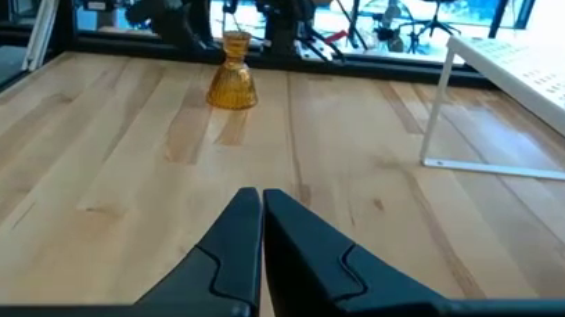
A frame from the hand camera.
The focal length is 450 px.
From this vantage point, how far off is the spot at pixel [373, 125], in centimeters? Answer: 58.2cm
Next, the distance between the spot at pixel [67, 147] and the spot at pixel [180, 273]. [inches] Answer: 16.9in
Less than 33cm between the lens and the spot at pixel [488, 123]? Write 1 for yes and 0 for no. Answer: 0
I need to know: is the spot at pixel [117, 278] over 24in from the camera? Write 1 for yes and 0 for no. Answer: 0
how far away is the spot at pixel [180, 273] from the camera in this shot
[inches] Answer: 2.6in
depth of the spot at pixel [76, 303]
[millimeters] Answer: 275mm
